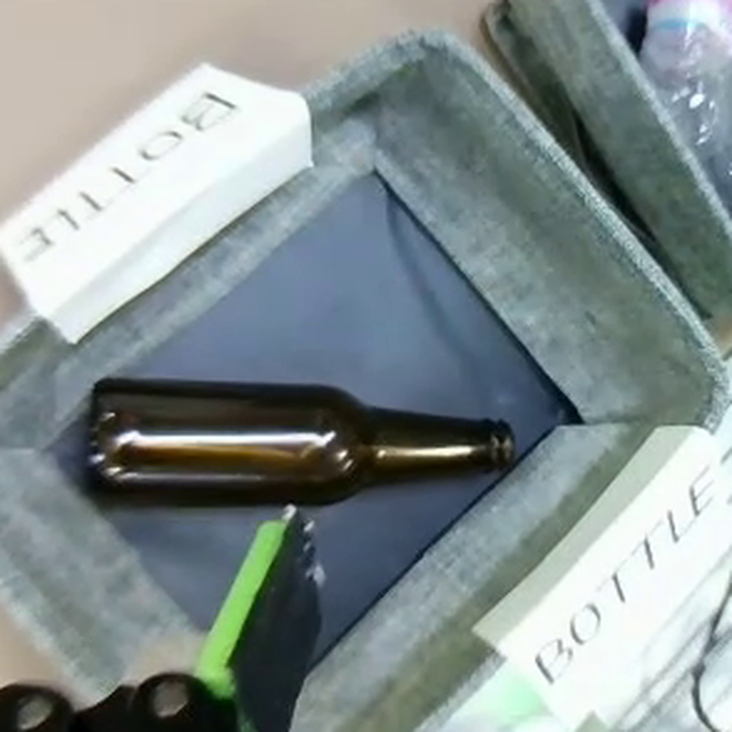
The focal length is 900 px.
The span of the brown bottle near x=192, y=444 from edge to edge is 2 inches.
